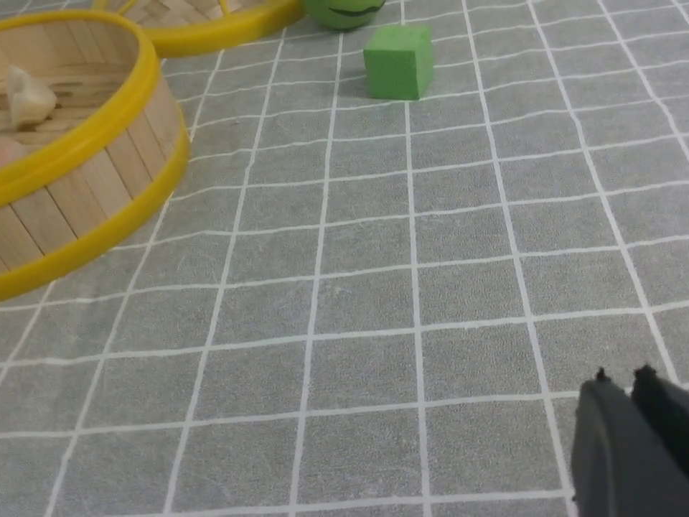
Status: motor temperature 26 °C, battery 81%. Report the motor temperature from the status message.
26 °C

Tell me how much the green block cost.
I can't tell the green block's price from a photo.

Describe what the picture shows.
A grey cloth with a white grid holds a green block, a round green object and round wooden pieces with yellow rims, one with pale items inside, while a dark gripper part shows at the lower right.

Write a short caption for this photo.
Green block and yellow-rimmed basket on grid cloth

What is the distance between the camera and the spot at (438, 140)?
393 mm

